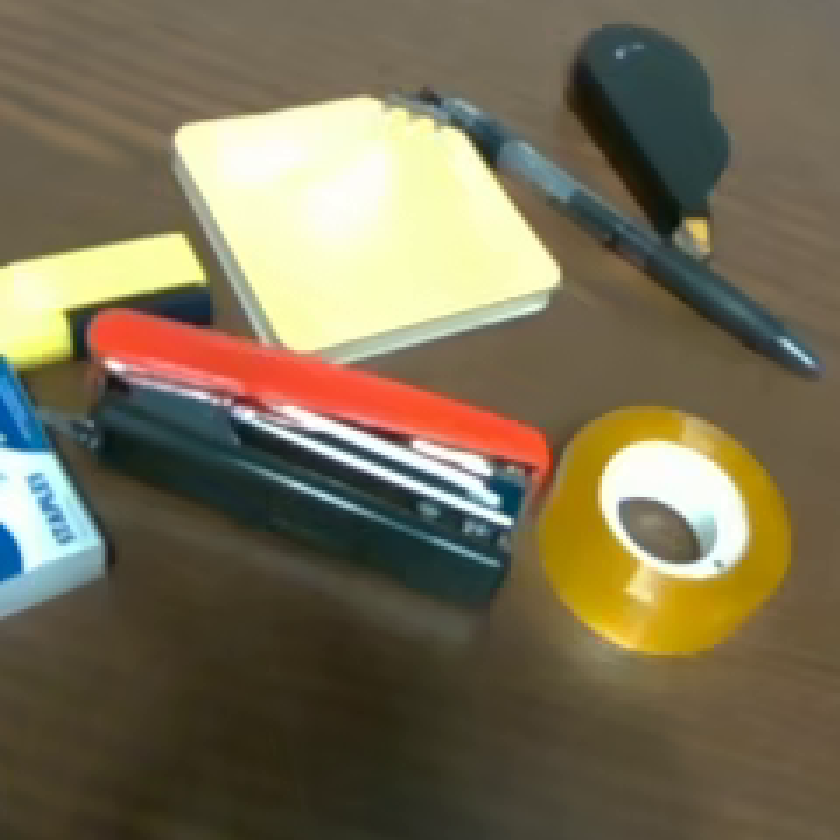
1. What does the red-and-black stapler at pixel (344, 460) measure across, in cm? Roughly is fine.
~4 cm
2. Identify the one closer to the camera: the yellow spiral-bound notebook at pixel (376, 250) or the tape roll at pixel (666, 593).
the tape roll
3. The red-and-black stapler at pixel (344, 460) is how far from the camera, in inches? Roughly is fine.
~10 in
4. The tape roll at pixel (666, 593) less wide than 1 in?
no
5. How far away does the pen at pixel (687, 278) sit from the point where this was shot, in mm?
~324 mm
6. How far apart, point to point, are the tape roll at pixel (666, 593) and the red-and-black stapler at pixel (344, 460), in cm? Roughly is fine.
~7 cm
